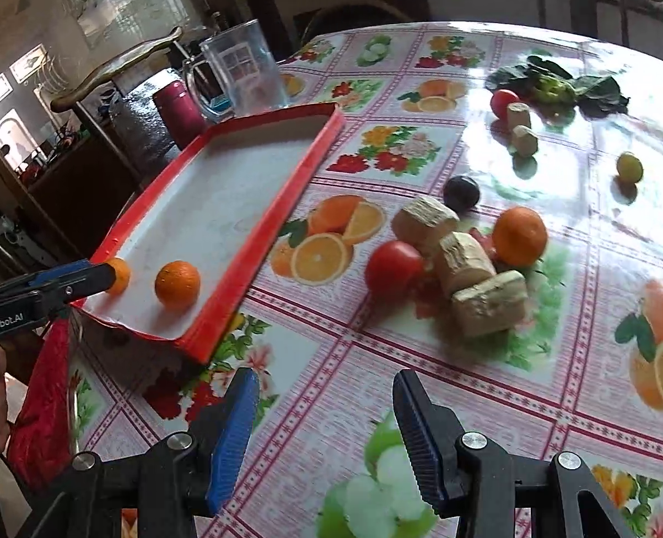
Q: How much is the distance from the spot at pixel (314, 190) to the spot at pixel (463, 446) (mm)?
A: It comes to 251 mm.
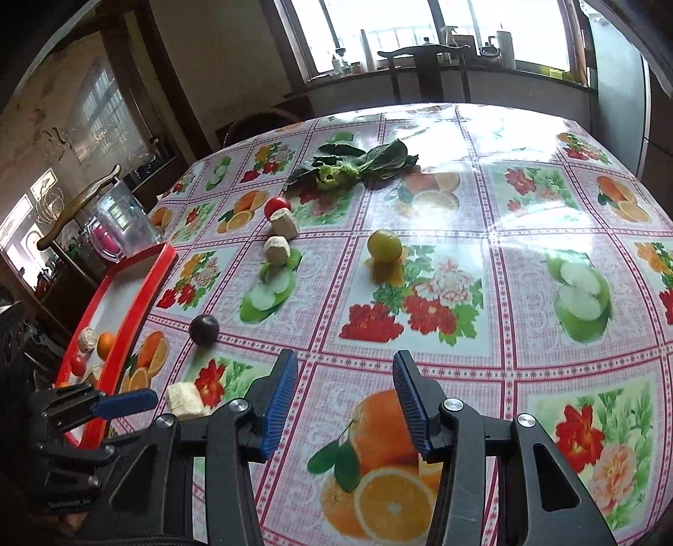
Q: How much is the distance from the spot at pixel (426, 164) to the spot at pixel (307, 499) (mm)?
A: It comes to 331 mm.
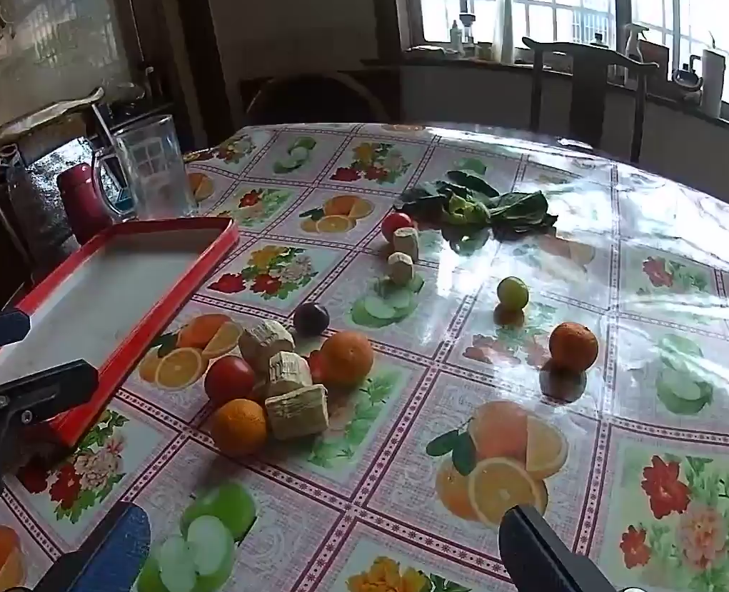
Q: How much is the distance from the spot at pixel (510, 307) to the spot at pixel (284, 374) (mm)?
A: It comes to 190 mm.
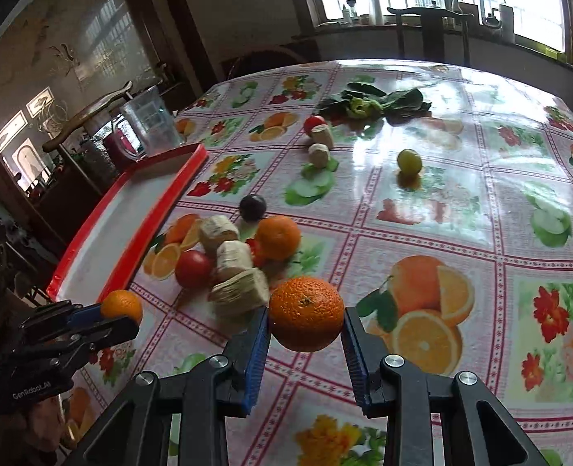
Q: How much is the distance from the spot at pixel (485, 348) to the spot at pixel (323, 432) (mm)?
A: It comes to 113 mm.
